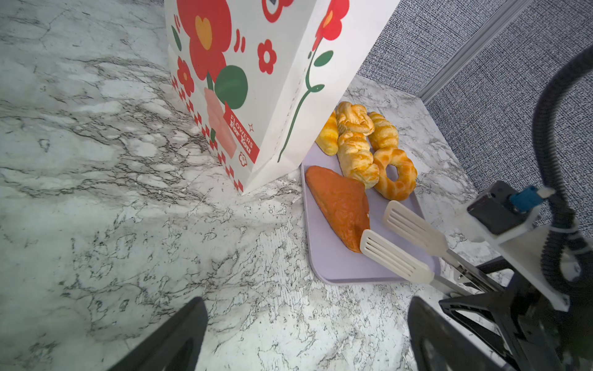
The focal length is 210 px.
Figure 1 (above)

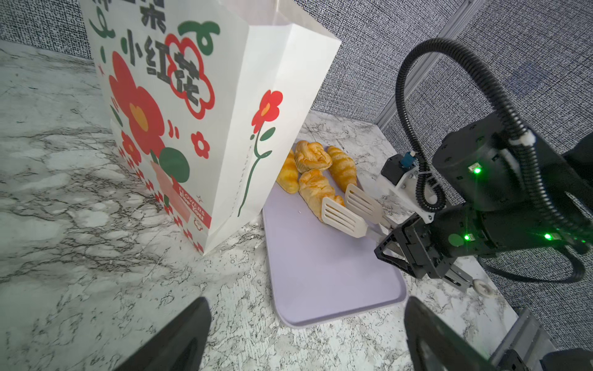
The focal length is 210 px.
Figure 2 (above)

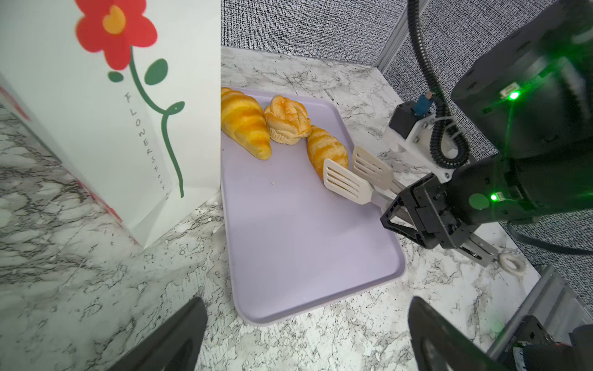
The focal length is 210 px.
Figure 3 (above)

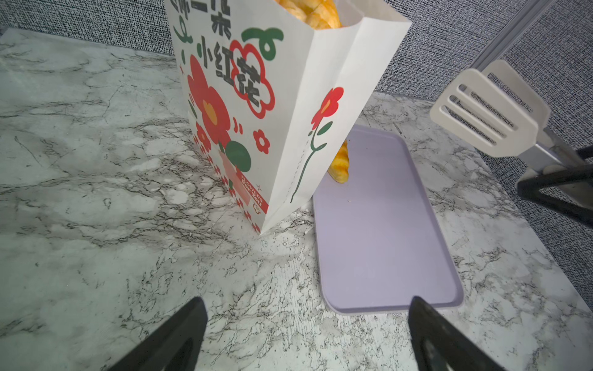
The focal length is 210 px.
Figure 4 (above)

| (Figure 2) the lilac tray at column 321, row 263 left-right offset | Right by 3 cm |
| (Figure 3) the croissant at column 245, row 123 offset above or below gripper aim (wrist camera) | Up by 3 cm |
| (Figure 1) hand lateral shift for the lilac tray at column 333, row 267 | Right by 4 cm |
